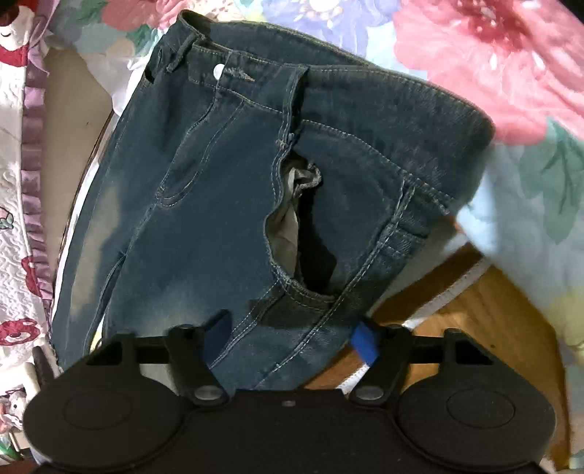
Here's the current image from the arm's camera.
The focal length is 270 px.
The distance from the spot at (342, 28) to the jeans @ (219, 219) is 17.0 cm.
The distance between the camera and the jeans @ (219, 219) comes out to 19.9 cm.
Judging by eye, the spot at (171, 87) is 23.3 cm from the camera.
For the spot at (201, 154) versus the spot at (181, 439), closer to the camera is the spot at (181, 439).
